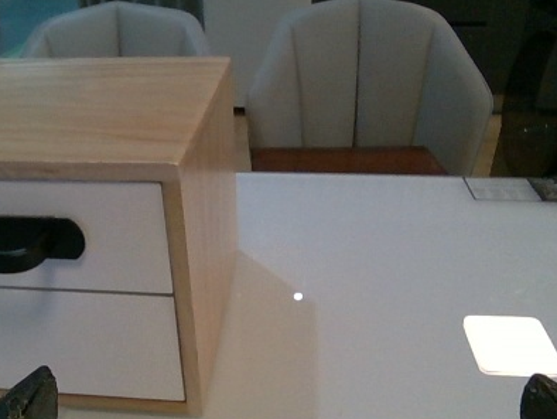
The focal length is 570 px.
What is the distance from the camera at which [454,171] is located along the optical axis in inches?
45.82

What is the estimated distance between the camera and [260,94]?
45.78 inches

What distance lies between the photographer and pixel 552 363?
0.505m

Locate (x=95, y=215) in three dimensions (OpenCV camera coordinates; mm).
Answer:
(-112, 4, 339)

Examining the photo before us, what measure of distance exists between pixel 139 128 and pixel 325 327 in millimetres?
271

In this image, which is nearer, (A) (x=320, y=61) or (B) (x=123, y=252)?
(B) (x=123, y=252)

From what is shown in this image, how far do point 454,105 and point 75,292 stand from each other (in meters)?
0.959

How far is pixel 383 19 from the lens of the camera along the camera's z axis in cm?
119.2

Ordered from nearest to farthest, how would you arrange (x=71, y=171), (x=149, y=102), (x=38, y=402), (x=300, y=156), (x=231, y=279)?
(x=38, y=402) → (x=71, y=171) → (x=149, y=102) → (x=231, y=279) → (x=300, y=156)

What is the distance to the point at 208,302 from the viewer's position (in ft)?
1.417

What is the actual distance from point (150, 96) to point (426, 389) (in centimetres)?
32.8

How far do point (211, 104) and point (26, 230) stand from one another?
0.168 meters

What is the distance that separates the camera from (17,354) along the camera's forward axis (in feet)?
1.295

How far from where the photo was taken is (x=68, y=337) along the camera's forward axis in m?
0.384

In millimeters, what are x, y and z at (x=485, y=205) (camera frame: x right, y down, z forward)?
(275, -3, 772)

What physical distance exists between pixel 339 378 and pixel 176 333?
0.551ft

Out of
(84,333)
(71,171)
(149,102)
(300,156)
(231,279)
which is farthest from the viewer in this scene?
(300,156)

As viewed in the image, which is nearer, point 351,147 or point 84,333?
point 84,333

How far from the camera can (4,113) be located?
40.6 cm

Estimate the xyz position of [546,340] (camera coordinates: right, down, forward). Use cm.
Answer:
(25.1, 12.3, 53.3)

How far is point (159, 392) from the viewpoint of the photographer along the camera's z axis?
0.409 m

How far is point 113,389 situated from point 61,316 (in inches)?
3.01

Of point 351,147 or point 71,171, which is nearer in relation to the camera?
point 71,171
